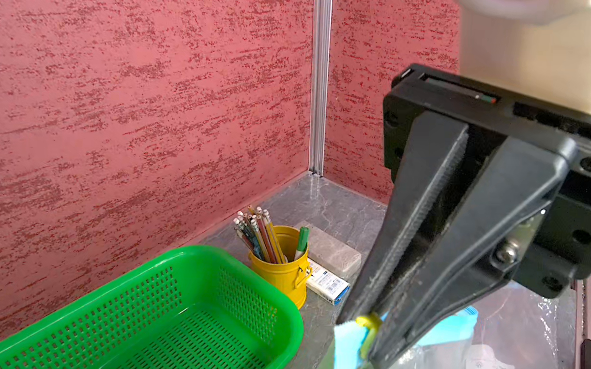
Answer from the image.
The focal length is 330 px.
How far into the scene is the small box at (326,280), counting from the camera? 600 millimetres.
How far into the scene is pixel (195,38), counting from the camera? 616 millimetres.
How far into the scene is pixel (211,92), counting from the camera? 671 millimetres.
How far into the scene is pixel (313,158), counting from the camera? 1013 millimetres.
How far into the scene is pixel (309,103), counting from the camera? 932 millimetres.
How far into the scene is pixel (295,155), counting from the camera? 951 millimetres.
